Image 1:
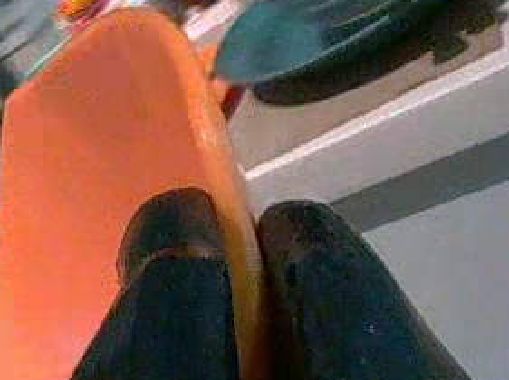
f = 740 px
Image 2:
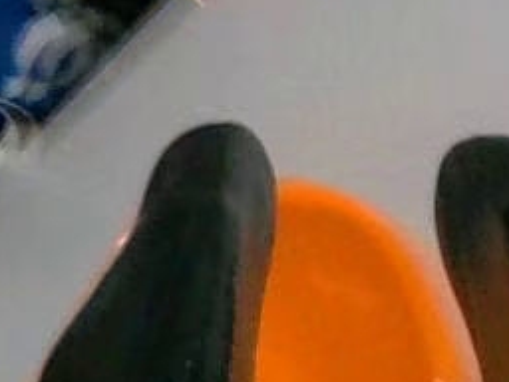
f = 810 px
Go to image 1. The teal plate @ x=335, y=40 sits 41 centimeters from the camera.
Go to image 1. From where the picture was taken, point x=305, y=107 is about 40 centimeters away.
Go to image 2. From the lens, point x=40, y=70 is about 78 centimeters away.
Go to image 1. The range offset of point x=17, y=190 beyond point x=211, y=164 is 9 centimeters.
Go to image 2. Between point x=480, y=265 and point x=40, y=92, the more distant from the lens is point x=40, y=92.
